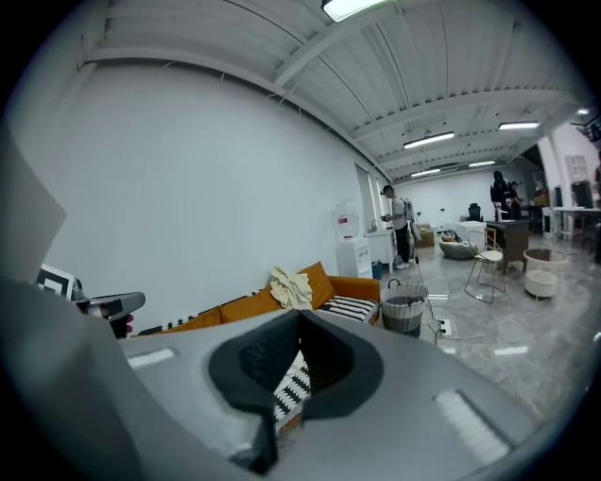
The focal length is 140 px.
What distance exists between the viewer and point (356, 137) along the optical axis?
7.632 ft

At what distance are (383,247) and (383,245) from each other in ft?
0.118

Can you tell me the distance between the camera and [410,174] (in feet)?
14.398

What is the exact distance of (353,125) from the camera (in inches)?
85.63

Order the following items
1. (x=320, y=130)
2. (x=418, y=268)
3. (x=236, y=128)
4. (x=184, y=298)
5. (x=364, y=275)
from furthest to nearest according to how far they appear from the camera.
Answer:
1. (x=418, y=268)
2. (x=320, y=130)
3. (x=364, y=275)
4. (x=236, y=128)
5. (x=184, y=298)

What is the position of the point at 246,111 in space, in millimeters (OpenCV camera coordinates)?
(-523, -1231, 1037)

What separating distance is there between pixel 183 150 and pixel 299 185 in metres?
1.085

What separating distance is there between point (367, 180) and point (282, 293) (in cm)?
409.3

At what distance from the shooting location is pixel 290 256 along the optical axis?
1307 mm

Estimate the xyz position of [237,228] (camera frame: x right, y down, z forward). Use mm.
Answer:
(-455, -89, 980)

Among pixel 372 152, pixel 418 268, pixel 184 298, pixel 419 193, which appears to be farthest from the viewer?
pixel 419 193

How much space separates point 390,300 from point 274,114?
7.535 ft

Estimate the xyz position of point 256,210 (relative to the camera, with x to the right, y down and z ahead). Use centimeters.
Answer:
(-35.1, -24.2, 109.7)

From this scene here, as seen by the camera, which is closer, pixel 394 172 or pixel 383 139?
pixel 383 139

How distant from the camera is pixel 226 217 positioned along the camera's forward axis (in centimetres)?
92.4

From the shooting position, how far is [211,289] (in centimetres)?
81.1

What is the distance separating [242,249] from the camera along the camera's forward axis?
0.994 meters

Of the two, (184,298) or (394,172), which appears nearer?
(184,298)

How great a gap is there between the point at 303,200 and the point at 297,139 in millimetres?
802

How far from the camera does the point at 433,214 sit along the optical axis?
4344 millimetres

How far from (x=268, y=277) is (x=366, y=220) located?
2606mm

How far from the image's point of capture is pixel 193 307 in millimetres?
714

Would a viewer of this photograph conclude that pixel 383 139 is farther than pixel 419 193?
No
